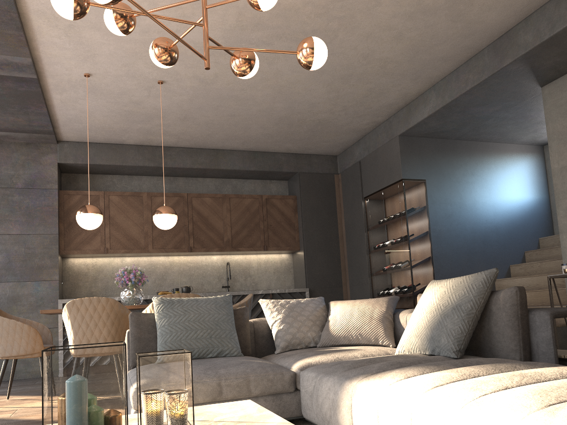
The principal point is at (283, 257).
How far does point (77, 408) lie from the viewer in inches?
47.9

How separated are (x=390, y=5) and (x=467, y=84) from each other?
1448mm

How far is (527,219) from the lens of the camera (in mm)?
6719

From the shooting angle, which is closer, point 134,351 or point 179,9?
point 134,351

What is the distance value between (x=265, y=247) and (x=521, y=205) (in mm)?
3647

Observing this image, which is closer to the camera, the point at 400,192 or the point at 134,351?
the point at 134,351

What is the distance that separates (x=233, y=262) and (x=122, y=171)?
209cm

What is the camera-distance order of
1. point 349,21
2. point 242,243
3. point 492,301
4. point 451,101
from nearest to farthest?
point 492,301 < point 349,21 < point 451,101 < point 242,243

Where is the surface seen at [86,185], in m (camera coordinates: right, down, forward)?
(-2.81, -1.02, 6.97)

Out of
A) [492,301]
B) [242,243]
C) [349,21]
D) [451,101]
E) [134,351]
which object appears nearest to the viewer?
[492,301]

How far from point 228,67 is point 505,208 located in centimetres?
415

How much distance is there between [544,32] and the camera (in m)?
4.10

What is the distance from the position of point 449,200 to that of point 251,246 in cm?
286

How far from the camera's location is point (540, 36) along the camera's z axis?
4135 mm

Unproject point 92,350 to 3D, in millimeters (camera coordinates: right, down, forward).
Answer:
(-487, 238, 1245)

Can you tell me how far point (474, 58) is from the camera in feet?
16.0

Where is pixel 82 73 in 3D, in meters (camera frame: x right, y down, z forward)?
(-1.96, -1.79, 4.76)

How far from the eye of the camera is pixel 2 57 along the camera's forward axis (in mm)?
4303

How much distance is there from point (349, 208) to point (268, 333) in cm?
431

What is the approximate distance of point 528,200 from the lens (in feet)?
22.2

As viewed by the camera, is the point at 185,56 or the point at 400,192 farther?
the point at 400,192

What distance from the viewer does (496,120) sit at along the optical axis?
5869 millimetres

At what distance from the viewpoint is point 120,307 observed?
385cm
